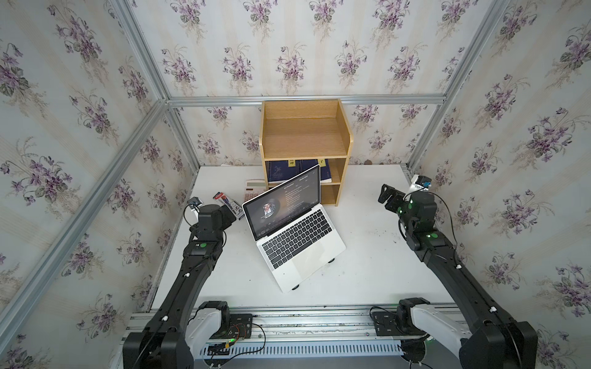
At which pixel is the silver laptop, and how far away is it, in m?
(288, 222), 0.864 m
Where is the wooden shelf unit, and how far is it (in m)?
(319, 130), 0.915 m
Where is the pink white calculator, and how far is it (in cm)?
(253, 187), 109.8 cm
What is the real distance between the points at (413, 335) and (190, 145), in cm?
122.0
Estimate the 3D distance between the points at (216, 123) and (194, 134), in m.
0.136
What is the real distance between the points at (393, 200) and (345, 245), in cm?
30.6
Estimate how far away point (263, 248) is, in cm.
81.4
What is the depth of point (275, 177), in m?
0.936
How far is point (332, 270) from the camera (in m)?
0.875
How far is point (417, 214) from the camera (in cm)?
60.0
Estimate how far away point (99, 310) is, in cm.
65.4
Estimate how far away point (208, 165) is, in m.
1.251
